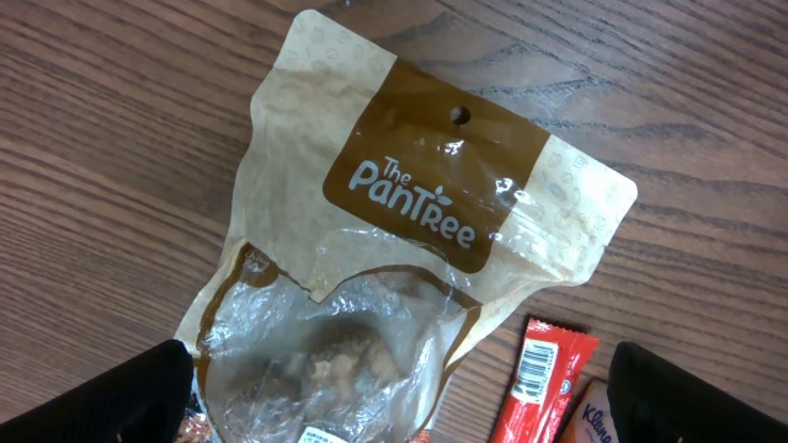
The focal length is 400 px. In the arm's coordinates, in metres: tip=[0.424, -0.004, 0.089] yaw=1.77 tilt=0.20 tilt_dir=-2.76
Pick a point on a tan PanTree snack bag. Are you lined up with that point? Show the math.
Tan PanTree snack bag: pixel (422, 209)
Spot straight below the gripper: (398, 264)
Gap right in the image: about 0.009 m
Gap up in the image: about 0.023 m
Image right, in the arm's axes = (cos(yaw), sin(yaw)) = (cos(1.77), sin(1.77)) = (-0.198, 0.980)
Image up, in the arm's axes = (-sin(yaw), cos(yaw)) = (-0.980, -0.198)
Move = gap right * image right + gap up * image up = 0.009 * (-0.198, 0.980) + 0.023 * (-0.980, -0.198) = (-0.024, 0.004) m
Goal = tip + move = (0.424, -0.004) + (-0.024, 0.004) = (0.400, 0.000) m
Distance to move = sqrt((-0.024)^2 + 0.004^2) = 0.024 m
Lined up (within 0.02 m)? 0.024 >= 0.02, so no
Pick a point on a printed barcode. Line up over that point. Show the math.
Printed barcode: pixel (539, 351)
Spot straight below the gripper: (398, 264)
Gap right in the image: about 0.066 m
Gap up in the image: about -0.050 m
Image right, in the arm's axes = (cos(yaw), sin(yaw)) = (cos(1.77), sin(1.77)) = (-0.198, 0.980)
Image up, in the arm's axes = (-sin(yaw), cos(yaw)) = (-0.980, -0.198)
Move = gap right * image right + gap up * image up = 0.066 * (-0.198, 0.980) + (-0.050) * (-0.980, -0.198) = (0.036, 0.075) m
Goal = tip + move = (0.424, -0.004) + (0.036, 0.075) = (0.460, 0.071) m
Distance to move = sqrt(0.036^2 + 0.075^2) = 0.083 m
Lined up before moving (within 0.02 m)? 0.083 >= 0.02, so no
